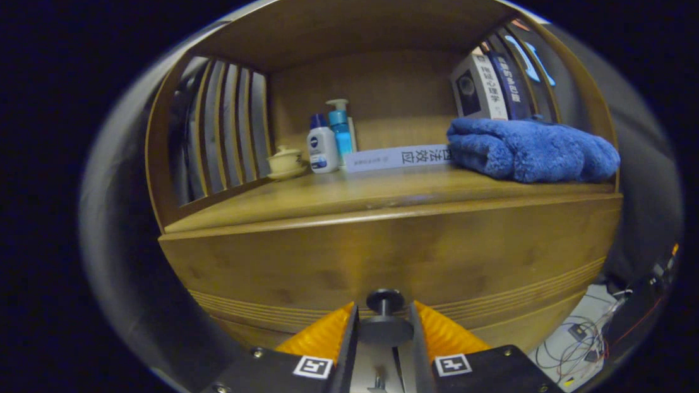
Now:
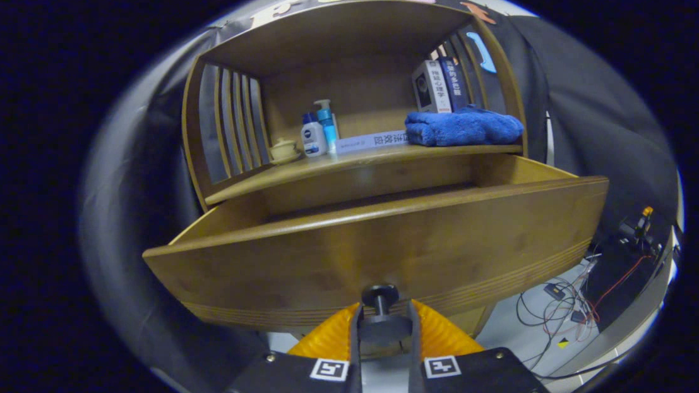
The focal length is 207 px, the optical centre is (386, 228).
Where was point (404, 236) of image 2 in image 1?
moved
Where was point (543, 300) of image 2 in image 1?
[565, 342]
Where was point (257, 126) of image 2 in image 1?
[257, 129]
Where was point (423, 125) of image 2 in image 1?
[490, 139]
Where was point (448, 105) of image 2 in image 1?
[505, 114]
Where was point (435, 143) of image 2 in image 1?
[512, 174]
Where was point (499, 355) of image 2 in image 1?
on the gripper
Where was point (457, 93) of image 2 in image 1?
[515, 99]
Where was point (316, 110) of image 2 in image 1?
[327, 111]
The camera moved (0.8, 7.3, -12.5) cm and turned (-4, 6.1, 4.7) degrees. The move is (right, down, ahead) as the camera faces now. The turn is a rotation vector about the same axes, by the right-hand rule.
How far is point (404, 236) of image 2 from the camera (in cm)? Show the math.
Same point in image 1: it moved, so can't triangulate
Depth: about 12.5 cm
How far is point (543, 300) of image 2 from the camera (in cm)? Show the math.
Same point in image 1: (565, 342)
Lens distortion: too large to triangulate
Depth: about 75.9 cm
